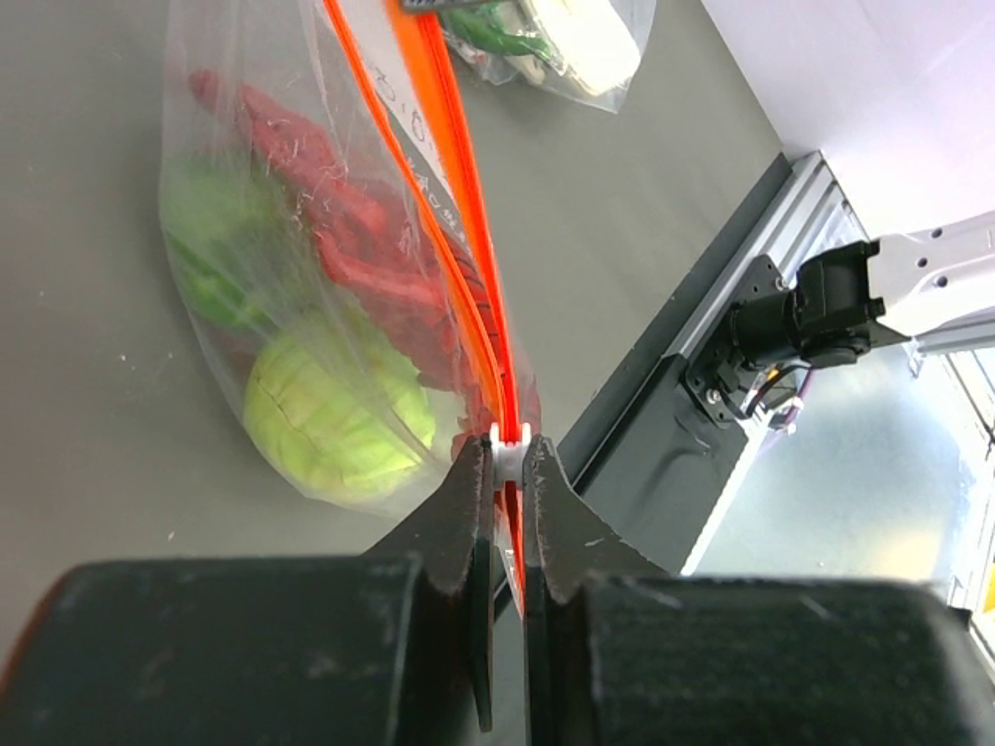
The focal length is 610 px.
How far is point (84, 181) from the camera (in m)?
0.305
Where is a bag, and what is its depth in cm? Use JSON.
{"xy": [579, 50], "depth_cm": 42.1}
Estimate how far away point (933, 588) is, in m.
0.721
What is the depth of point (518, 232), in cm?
45.9
